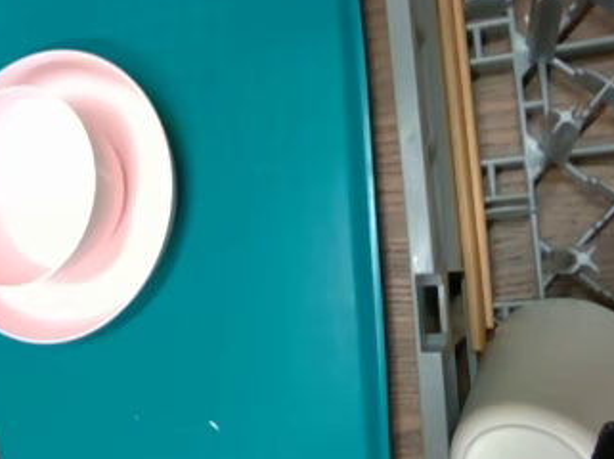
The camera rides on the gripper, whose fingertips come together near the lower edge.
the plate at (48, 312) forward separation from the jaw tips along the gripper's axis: 0.262 m
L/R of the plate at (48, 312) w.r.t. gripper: left
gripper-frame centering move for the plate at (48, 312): 0.155 m left and 0.141 m down
